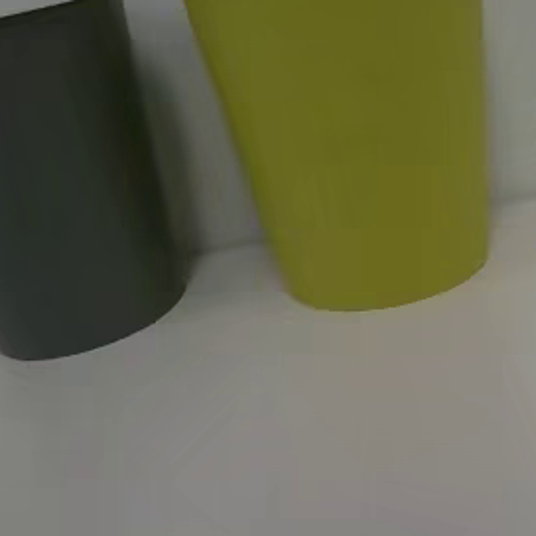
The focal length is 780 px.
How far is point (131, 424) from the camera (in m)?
0.460
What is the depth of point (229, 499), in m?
0.376
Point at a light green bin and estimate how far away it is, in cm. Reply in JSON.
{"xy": [365, 121], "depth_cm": 45.9}
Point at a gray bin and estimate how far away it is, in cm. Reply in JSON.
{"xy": [38, 198], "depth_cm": 50.9}
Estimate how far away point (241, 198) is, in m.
0.688
